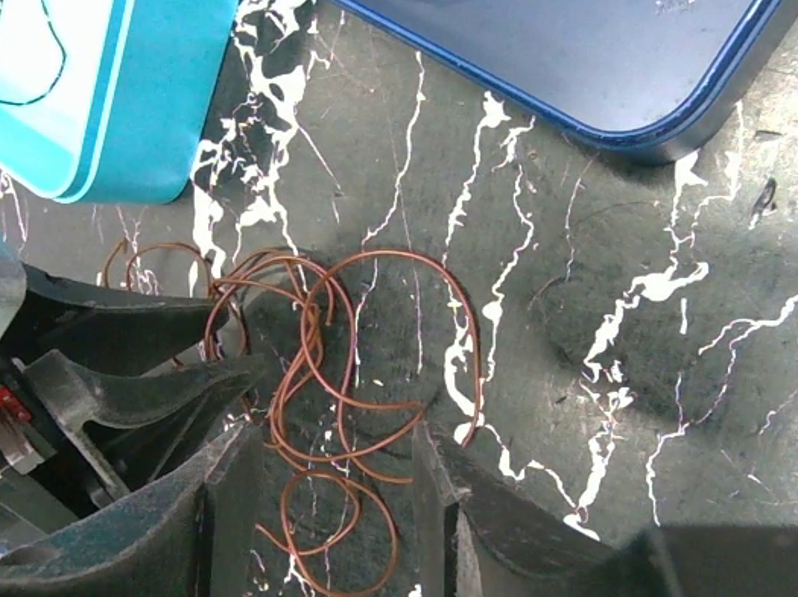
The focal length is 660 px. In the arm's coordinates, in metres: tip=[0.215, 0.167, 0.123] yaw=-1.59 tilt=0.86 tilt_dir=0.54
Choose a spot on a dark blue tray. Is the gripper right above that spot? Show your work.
Dark blue tray: pixel (633, 61)
Where the gripper would land: (499, 360)
Error right in the picture ≈ 0.041 m
Error up in the picture ≈ 0.098 m
Picture right, in the arm's axes = (cos(yaw), sin(yaw)) = (cos(-1.59), sin(-1.59)) = (-0.019, -1.000)
Picture up, in the arm's axes = (-sin(yaw), cos(yaw)) = (1.000, -0.019)
Move = error right × picture right + error up × picture up = 0.041 × (-0.019, -1.000) + 0.098 × (1.000, -0.019) = (0.097, -0.043) m
New position = tip + move = (0.215, 0.167) + (0.097, -0.043) = (0.312, 0.124) m
Distance to move = √(0.097² + (-0.043)²) = 0.106 m
Lined up (within 0.02 m)? 0.106 ≥ 0.02, so no
